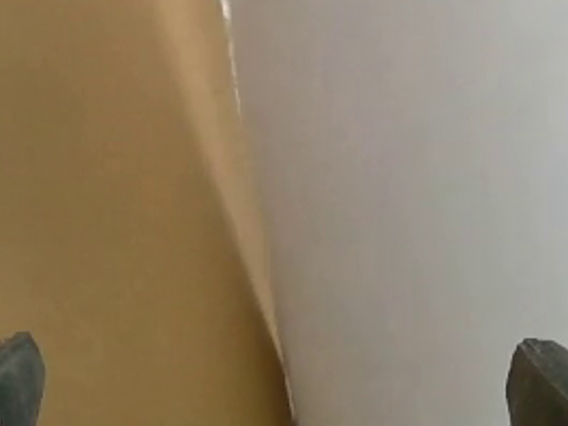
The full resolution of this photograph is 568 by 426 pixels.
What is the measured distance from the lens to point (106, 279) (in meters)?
0.396

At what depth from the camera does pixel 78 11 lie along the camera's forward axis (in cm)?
38.9

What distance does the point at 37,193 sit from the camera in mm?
372

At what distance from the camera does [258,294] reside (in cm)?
46.7

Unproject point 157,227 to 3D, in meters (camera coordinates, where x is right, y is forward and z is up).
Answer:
(-0.062, 0.418, -0.008)

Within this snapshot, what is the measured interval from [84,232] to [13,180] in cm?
4.1

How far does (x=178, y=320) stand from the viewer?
0.426 metres

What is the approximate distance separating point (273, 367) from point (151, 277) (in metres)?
0.101

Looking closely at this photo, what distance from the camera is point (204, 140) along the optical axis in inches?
17.37

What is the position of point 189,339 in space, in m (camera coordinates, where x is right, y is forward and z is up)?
(-0.048, 0.432, -0.065)

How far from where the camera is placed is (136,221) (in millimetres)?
408

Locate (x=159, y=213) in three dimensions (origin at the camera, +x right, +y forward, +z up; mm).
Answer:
(-61, 419, 0)

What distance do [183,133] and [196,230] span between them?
0.162 ft

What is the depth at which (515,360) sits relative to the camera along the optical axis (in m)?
0.141

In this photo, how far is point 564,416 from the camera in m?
0.114
